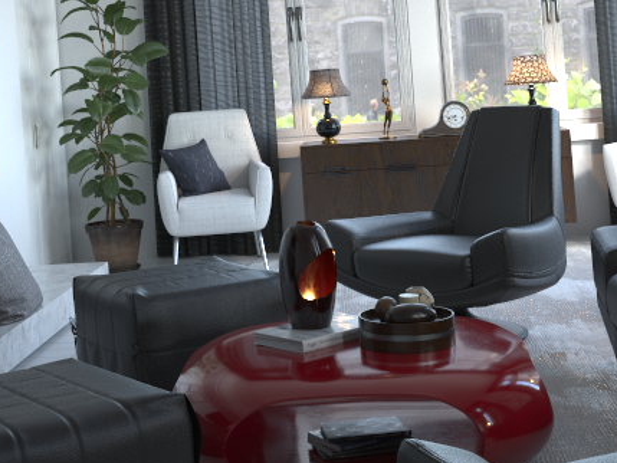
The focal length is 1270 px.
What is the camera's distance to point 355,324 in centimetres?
347

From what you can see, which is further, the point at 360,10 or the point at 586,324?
the point at 360,10

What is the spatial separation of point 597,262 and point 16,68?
3.14 meters

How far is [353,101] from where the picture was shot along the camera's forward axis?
23.7ft

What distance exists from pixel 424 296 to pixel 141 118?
369cm

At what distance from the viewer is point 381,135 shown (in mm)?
7230

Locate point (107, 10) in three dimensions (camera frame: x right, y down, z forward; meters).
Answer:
(-1.07, -1.16, 6.63)

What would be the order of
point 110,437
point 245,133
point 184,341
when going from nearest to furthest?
point 110,437 < point 184,341 < point 245,133

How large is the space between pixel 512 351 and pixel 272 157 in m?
3.96

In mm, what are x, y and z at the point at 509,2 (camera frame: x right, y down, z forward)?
(1125, -1278, 7104)

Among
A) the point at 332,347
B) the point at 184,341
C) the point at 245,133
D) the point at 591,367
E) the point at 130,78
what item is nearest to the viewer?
the point at 332,347

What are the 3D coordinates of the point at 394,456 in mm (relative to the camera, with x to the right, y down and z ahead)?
(217, 569, 3405)

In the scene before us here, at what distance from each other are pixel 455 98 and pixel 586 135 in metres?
0.73

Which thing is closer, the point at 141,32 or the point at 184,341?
the point at 184,341

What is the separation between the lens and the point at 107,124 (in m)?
6.95

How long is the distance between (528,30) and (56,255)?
2.91 metres

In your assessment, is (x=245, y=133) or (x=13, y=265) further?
(x=245, y=133)

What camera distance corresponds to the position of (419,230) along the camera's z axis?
16.3 feet

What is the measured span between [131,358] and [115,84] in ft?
9.11

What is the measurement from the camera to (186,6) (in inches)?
278

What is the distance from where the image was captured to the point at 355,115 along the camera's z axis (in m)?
7.24

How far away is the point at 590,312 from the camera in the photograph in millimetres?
5097

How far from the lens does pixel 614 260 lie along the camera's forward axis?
13.3 ft
